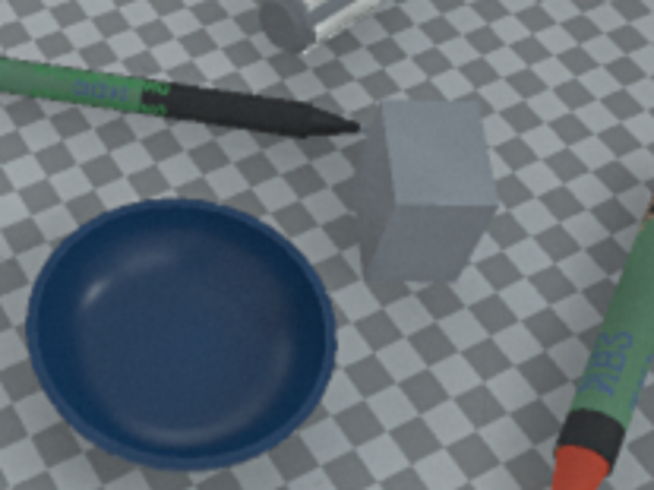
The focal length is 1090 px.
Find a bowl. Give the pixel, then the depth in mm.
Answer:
[181,333], 308 mm

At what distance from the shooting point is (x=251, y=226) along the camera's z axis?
31.1 centimetres

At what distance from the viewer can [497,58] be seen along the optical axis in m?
0.395

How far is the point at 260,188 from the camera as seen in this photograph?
347 mm

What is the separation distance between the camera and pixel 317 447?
0.301 m

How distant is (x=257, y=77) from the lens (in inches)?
14.66

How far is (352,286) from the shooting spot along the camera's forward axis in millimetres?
333

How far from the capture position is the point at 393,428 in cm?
30.9

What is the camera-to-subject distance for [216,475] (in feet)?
0.953

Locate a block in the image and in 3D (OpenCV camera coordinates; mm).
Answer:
(421,191), at (24, -14, 307)

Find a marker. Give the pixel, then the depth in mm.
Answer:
(627, 346), 321 mm
